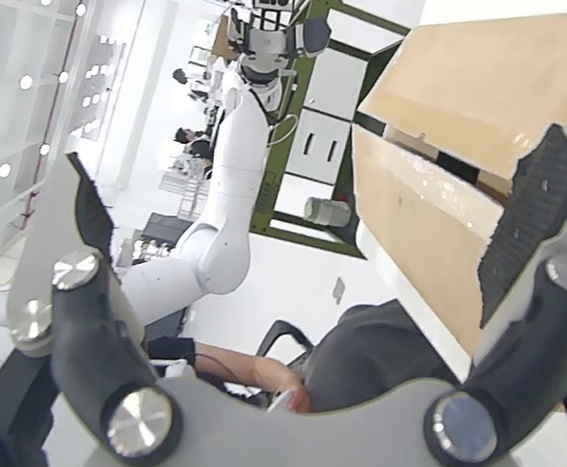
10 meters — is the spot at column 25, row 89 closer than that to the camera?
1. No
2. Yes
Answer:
2
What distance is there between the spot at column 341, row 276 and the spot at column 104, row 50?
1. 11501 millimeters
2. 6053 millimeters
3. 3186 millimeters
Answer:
2
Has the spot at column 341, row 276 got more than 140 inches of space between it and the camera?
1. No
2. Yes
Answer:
1
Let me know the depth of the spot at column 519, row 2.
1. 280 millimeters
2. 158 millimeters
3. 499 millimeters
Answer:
3
